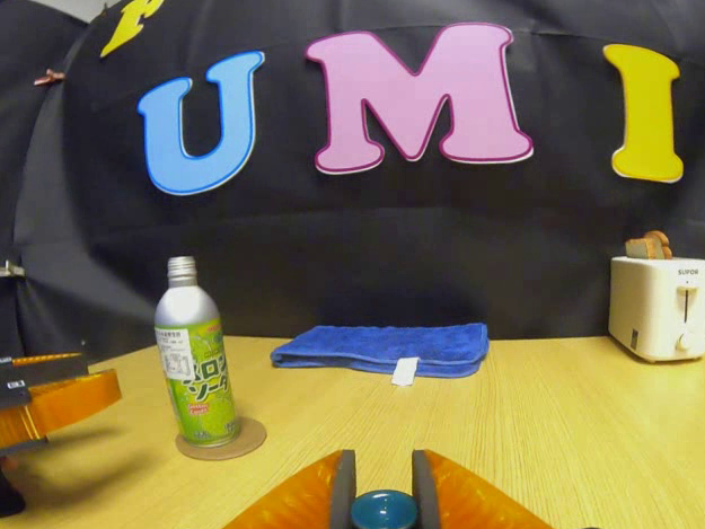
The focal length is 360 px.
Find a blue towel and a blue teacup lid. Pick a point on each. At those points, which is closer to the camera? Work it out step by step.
Blue towel: at (331, 346), depth ≈ 62.5 cm
Blue teacup lid: at (381, 512), depth ≈ 9.4 cm
Depths: 9.4 < 62.5
Answer: blue teacup lid
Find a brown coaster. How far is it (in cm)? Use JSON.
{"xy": [250, 431], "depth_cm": 32.9}
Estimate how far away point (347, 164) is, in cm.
59.1
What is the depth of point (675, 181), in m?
0.466
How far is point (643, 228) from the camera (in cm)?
53.8
